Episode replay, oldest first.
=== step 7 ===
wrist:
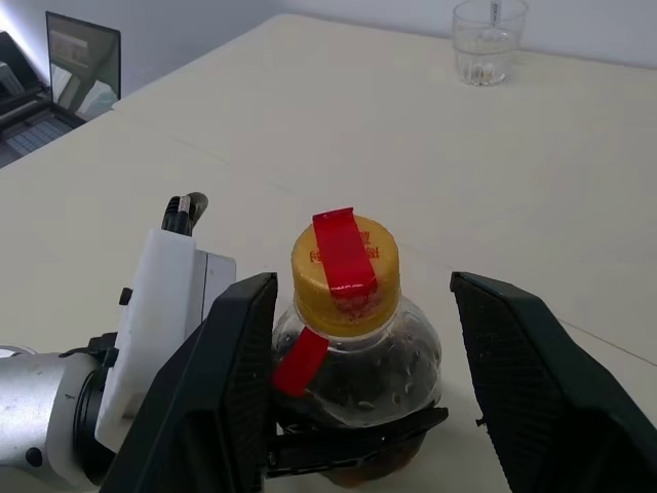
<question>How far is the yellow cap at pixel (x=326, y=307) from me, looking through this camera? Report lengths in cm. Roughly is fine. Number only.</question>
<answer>10</answer>
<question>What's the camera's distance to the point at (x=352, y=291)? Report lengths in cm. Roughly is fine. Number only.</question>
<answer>9</answer>
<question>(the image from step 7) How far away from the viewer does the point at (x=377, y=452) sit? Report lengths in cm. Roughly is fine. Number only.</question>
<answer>14</answer>
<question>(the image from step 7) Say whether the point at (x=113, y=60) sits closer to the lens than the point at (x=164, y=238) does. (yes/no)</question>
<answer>No</answer>
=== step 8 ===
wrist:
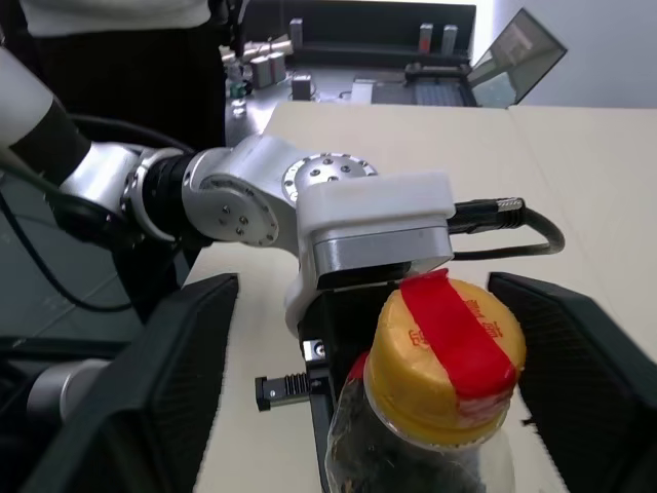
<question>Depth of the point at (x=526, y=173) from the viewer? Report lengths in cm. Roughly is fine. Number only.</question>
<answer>53</answer>
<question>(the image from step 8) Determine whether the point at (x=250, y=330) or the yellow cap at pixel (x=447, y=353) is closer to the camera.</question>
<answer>yellow cap at pixel (x=447, y=353)</answer>
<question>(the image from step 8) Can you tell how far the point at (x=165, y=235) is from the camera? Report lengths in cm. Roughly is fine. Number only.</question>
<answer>29</answer>
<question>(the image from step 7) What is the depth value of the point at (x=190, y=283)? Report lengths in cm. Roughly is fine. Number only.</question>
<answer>13</answer>
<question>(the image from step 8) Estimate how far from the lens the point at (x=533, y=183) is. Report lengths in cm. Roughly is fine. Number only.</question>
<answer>52</answer>
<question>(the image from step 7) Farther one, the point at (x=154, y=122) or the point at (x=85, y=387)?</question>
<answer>point at (x=154, y=122)</answer>
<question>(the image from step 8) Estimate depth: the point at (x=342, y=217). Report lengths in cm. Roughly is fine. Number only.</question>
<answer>11</answer>
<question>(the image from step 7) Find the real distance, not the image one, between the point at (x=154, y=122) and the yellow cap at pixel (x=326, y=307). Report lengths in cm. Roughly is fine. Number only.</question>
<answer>59</answer>
